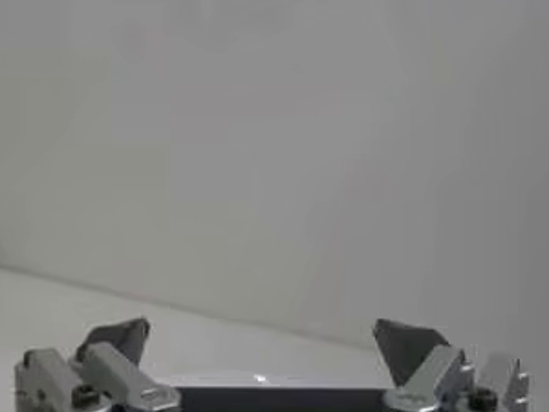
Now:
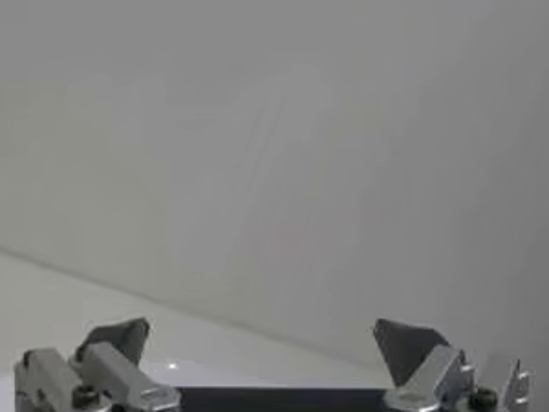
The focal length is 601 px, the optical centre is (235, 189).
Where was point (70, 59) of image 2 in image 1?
[115, 94]
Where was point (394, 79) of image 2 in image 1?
[433, 85]
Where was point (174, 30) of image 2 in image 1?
[214, 57]
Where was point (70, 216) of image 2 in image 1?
[127, 244]
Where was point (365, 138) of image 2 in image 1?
[409, 144]
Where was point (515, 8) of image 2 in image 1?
[547, 5]
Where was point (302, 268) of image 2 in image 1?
[358, 275]
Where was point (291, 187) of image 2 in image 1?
[341, 198]
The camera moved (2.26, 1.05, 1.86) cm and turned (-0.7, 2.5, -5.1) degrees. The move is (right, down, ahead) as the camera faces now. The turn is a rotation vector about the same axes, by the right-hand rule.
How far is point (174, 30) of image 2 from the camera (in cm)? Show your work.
Match in image 1: (214, 57)
Lens distortion: small
Corrected for the turn = (214, 57) rotated by (0.7, -2.5, 5.1) degrees = (200, 46)
Parallax in x = 200 - 174 = 26 px
Pixels from centre = 200 - 235 = -35 px
Depth = (focal length * move right - pixels from centre * move ahead) / parallax = (601 * 2.26 - (-35) * 1.86) / 26 = (1358.26 - (-65.1)) / 26 = 1423.36 / 26 = 54.7 cm
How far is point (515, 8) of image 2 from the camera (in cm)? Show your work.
Match in image 1: (547, 5)
Lens distortion: small
Corrected for the turn = (547, 5) rotated by (0.7, -2.5, 5.1) degrees = (530, 28)
Parallax in y = 28 - 8 = 20 px
Pixels from centre = 28 - 189 = -161 px
Depth = (focal length * move down - pixels from centre * move ahead) / parallax = (601 * 1.05 - (-161) * 1.86) / 20 = (631.05 - (-299.46)) / 20 = 930.51 / 20 = 46.5 cm
